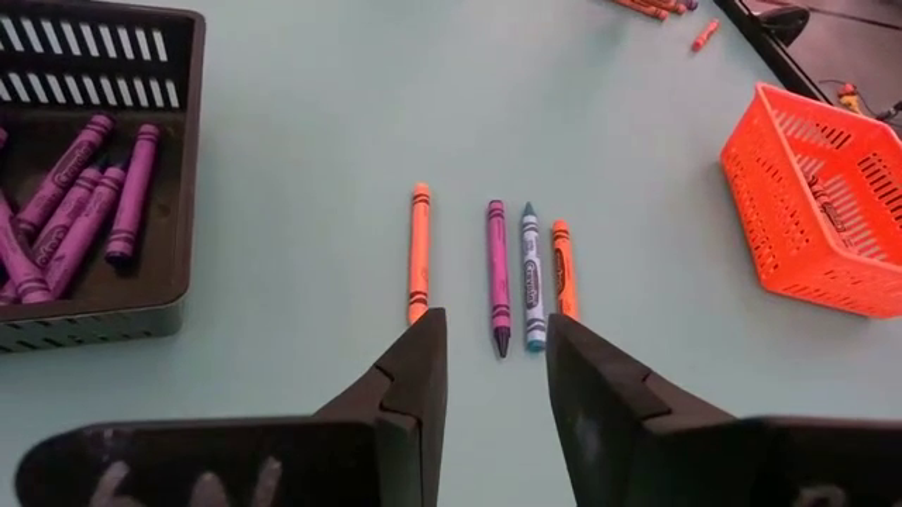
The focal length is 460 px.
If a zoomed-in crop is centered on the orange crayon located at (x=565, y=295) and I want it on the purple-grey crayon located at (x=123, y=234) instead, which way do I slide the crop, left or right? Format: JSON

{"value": "left"}

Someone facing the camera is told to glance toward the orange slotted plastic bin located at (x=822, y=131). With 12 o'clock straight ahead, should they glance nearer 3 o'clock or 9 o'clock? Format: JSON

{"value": "9 o'clock"}

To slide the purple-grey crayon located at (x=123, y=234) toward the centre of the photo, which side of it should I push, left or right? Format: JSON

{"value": "left"}

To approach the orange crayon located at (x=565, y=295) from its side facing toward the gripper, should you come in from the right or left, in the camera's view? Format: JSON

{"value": "left"}

